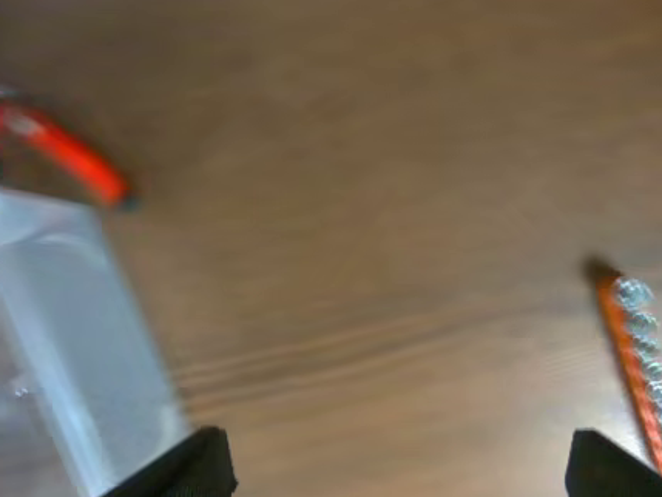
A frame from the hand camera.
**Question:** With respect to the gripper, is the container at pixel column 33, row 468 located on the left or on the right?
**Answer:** Left, that's it.

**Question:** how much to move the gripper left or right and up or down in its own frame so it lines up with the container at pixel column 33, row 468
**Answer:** You'd move 21.8 cm left and 16.3 cm down.

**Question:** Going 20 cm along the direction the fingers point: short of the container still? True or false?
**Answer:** false

